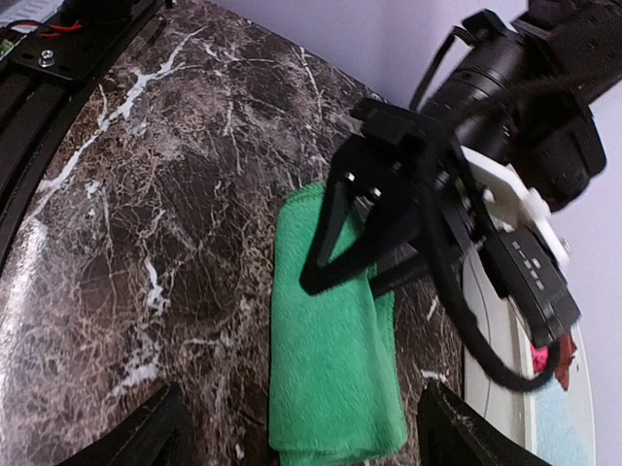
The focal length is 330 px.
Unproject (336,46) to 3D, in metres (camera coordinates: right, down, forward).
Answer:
(0.054, -0.294, 0.463)

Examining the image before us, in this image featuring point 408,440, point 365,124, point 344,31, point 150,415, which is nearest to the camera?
point 150,415

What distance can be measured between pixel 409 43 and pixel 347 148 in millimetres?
417

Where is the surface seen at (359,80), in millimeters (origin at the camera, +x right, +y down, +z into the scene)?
(97, -261, 520)

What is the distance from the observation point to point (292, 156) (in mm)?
286

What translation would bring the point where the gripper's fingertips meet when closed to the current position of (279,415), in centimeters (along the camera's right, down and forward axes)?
(-1.2, 3.9, 5.6)

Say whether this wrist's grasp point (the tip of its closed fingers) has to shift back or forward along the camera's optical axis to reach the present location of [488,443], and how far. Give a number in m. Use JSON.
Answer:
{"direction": "back", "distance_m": 0.037}

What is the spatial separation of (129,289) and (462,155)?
17.5 centimetres

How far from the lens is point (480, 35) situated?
0.542ft

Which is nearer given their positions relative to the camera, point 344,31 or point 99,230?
point 99,230

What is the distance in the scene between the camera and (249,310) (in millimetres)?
193

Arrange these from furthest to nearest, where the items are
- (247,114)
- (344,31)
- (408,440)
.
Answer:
(344,31) → (247,114) → (408,440)

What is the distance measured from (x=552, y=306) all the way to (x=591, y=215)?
1.954 ft

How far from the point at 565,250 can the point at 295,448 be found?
0.482ft

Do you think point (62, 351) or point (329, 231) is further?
point (329, 231)

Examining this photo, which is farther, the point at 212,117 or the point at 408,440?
the point at 212,117

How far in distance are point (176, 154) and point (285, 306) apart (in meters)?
0.13

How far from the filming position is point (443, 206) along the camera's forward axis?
0.472 ft

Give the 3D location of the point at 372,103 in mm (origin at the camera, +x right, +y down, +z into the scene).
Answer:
(36, -67, 158)

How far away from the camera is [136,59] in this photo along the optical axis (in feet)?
0.76

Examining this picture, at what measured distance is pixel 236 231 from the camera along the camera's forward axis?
0.707ft

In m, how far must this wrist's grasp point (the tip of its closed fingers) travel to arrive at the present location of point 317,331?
0.07

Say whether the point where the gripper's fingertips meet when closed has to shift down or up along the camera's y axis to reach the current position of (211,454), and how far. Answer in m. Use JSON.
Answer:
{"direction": "down", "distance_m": 0.060}

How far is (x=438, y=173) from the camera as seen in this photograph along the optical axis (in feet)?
0.44

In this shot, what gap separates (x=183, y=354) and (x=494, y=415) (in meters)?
0.24

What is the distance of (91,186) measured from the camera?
0.17m

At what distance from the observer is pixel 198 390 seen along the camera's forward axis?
153 millimetres
